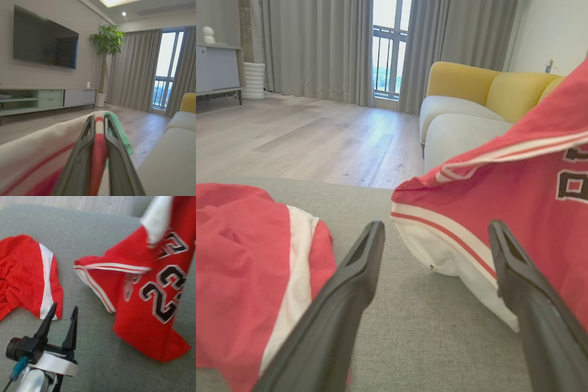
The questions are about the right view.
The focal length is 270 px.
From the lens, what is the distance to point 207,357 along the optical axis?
0.520ft

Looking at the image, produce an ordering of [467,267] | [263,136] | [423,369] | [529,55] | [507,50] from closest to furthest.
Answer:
[423,369]
[467,267]
[263,136]
[529,55]
[507,50]

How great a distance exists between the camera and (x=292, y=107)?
2.88m

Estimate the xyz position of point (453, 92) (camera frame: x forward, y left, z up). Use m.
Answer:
(2.601, -0.606, 1.024)

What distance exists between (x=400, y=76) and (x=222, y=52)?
1917 millimetres

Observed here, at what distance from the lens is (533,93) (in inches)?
60.04

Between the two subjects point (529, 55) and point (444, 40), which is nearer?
point (529, 55)

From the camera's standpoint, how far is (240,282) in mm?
209

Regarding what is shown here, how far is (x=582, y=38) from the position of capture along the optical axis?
1560 millimetres

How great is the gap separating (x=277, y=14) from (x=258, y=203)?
3797 mm

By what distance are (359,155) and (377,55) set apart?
91.60 inches

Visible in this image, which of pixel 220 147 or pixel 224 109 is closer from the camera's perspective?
pixel 220 147

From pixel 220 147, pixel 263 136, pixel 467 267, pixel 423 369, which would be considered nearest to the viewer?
pixel 423 369

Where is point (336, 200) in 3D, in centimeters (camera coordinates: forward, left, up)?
(38.6, 7.5, -0.7)

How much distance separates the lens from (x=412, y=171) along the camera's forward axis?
158.9 cm

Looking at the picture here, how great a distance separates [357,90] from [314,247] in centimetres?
358.5

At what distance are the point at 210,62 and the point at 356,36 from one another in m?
1.69

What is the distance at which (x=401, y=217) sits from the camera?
228 mm

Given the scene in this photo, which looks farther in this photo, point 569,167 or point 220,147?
point 220,147

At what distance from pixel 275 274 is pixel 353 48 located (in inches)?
144.11

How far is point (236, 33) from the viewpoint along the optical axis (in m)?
2.96

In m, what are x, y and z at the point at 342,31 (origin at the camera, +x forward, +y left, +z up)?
(3.310, 0.567, 1.944)

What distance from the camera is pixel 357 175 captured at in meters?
1.46
